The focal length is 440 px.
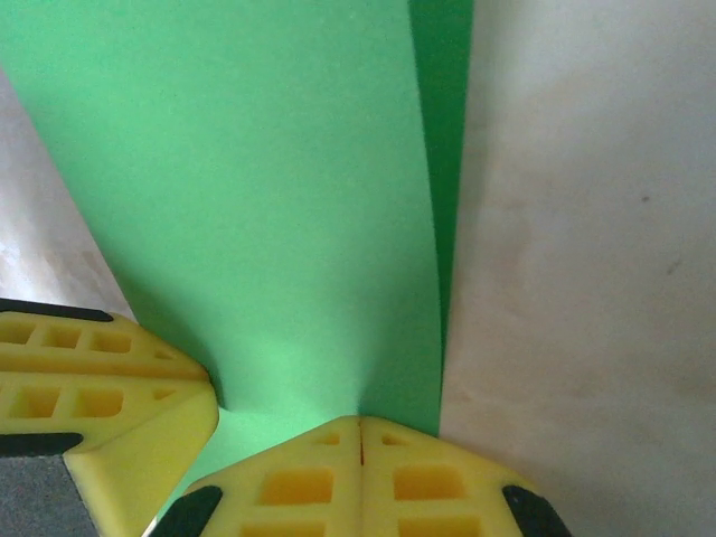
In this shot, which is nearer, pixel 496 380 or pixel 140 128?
pixel 496 380

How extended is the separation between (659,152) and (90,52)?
0.116 meters

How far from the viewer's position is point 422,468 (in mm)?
71

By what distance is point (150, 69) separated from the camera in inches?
3.63

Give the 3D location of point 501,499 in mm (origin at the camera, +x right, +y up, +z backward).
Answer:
(20, -31, -60)

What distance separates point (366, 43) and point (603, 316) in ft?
0.163

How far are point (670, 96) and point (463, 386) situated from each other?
49 mm

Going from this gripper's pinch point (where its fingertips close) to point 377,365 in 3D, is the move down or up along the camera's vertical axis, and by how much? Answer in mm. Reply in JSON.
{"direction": "up", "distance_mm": 18}

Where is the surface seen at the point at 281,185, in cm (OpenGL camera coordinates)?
(-1.4, 1.7, -8.3)

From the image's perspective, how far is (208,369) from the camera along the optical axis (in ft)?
0.404

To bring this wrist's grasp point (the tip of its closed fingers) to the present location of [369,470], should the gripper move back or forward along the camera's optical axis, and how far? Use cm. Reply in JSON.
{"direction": "back", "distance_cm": 2.5}

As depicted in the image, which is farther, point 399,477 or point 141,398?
point 141,398

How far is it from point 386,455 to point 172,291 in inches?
3.02

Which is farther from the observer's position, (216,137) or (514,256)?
(216,137)

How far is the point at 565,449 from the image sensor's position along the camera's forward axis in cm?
6.7

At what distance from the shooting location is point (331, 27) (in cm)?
6.4

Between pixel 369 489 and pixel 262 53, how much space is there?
7.2cm

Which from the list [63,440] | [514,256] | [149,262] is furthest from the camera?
[149,262]

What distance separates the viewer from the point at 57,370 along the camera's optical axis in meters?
0.107

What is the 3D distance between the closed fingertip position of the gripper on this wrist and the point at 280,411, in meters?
0.025

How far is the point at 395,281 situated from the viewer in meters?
0.075

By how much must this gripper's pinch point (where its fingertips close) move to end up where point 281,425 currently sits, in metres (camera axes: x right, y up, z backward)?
(-0.020, -0.003, -0.018)

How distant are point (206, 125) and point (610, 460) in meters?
0.092

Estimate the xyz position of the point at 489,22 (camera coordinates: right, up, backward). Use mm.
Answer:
(16, 31, -53)

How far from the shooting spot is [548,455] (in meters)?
0.069

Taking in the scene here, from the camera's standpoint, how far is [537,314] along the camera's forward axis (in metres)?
0.062

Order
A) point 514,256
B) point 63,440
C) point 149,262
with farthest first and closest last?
point 149,262 > point 63,440 > point 514,256
